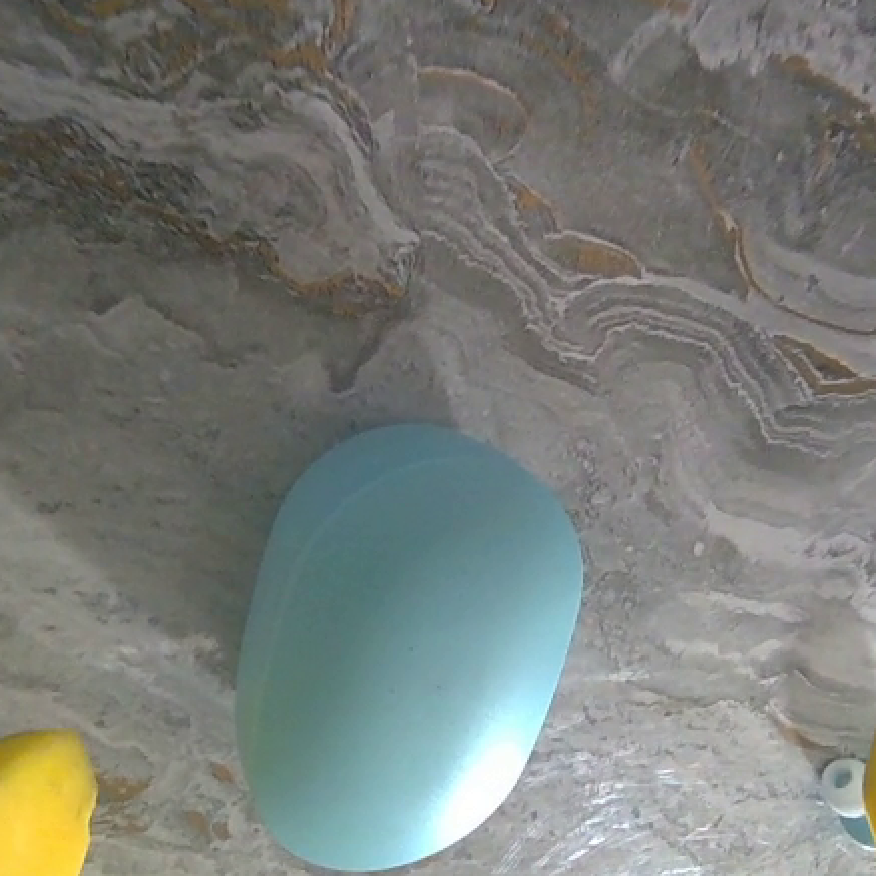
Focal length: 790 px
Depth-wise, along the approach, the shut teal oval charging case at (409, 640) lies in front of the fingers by 0.8 centimetres.
